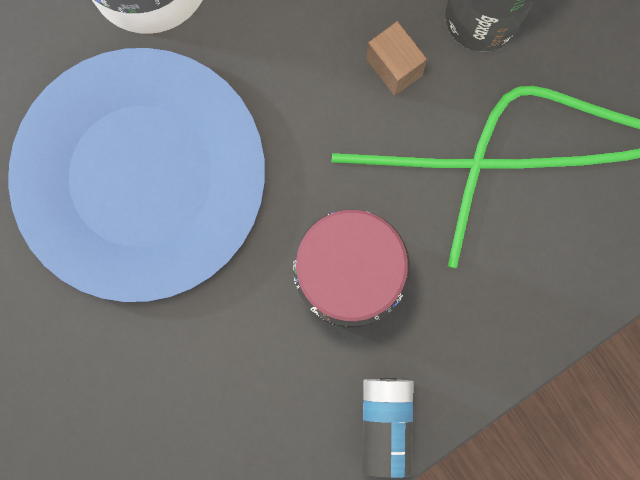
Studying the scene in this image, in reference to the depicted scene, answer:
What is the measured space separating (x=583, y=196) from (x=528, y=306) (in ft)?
0.28

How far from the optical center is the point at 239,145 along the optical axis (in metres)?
0.61

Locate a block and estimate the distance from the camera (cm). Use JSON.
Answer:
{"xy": [396, 58], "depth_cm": 59.2}

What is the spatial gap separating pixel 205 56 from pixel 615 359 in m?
0.93

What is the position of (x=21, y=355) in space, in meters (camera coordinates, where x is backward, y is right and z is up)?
(-0.616, -0.207, -0.080)

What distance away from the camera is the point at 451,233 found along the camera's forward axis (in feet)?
2.03

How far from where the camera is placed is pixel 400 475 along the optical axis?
1.871 ft

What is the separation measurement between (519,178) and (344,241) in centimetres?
17.0

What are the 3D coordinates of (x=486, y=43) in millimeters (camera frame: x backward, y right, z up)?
(-609, 114, 134)

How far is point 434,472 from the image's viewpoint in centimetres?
132.8

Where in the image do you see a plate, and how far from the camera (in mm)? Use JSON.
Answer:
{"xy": [136, 174], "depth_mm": 623}

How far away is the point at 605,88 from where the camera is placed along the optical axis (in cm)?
62.6

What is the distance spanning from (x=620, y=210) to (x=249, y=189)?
0.843ft

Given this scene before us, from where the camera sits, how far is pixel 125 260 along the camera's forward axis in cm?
61.2

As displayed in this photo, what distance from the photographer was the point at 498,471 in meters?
1.33

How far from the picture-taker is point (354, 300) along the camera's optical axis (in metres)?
0.51
